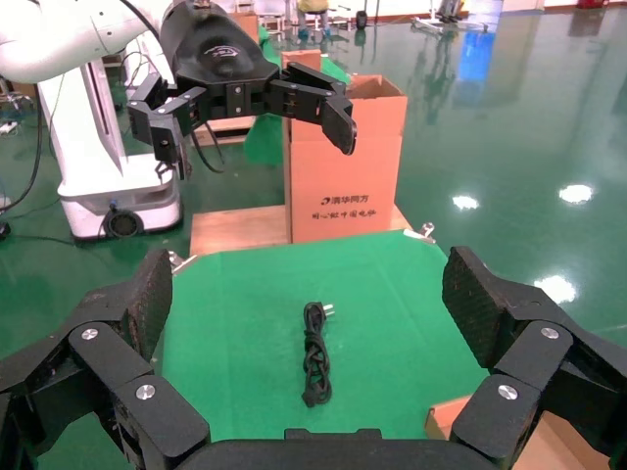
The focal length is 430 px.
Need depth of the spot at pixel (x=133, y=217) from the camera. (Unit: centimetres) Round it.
199 centimetres
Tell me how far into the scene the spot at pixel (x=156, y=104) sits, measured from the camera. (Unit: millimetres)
378 millimetres
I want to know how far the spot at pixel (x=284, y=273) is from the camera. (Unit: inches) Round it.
35 inches
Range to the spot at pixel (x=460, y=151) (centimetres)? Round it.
276 centimetres
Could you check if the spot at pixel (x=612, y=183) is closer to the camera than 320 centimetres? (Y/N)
Y
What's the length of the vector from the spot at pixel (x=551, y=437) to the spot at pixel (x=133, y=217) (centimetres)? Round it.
187 centimetres
